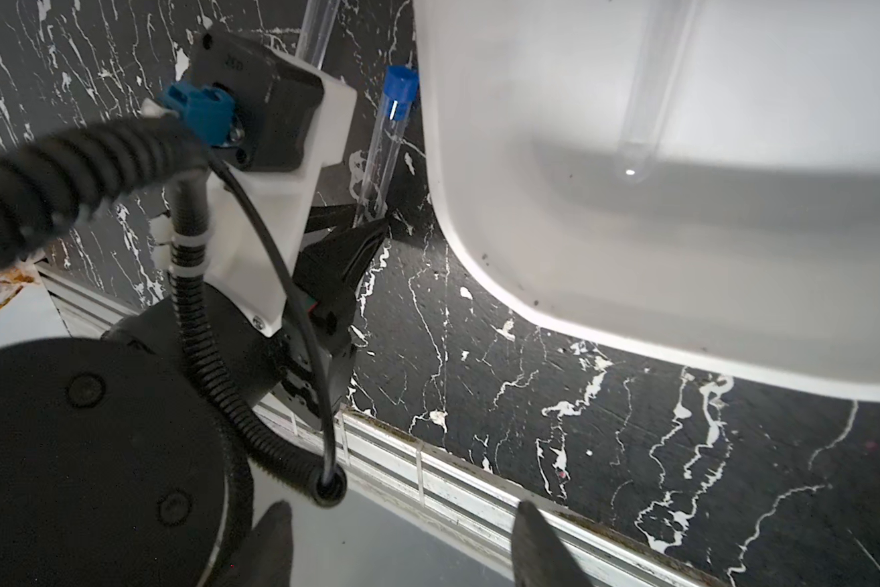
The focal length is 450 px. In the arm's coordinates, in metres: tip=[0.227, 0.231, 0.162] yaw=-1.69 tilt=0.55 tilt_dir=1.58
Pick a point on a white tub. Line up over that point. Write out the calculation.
White tub: pixel (474, 251)
Spot straight below the gripper: (535, 306)
Offset right in the picture ≈ -0.025 m
Offset up in the picture ≈ 0.013 m
Picture right, in the arm's axes = (cos(yaw), sin(yaw)) = (cos(-1.69), sin(-1.69)) = (-0.119, -0.993)
Picture up, in the arm's axes = (-sin(yaw), cos(yaw)) = (0.993, -0.119)
Move = offset right × picture right + offset up × picture up = -0.025 × (-0.119, -0.993) + 0.013 × (0.993, -0.119) = (0.016, 0.023) m
Target = tip + move = (0.227, 0.231) + (0.016, 0.023) = (0.243, 0.254) m
Length of the move = √(0.016² + 0.023²) = 0.028 m
Lined up before the move (within 0.02 m)? 0.028 ≥ 0.02, so no
